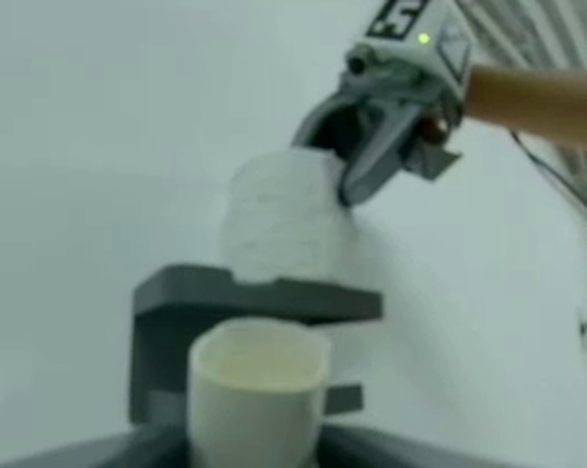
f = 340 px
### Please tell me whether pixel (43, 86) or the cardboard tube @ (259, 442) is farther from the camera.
pixel (43, 86)

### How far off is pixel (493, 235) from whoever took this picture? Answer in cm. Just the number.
64.1

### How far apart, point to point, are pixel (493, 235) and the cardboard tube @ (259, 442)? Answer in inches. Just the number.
27.6

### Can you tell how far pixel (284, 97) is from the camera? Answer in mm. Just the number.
396

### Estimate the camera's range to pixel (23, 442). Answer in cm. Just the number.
15.3

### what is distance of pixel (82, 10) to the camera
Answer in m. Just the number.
0.271

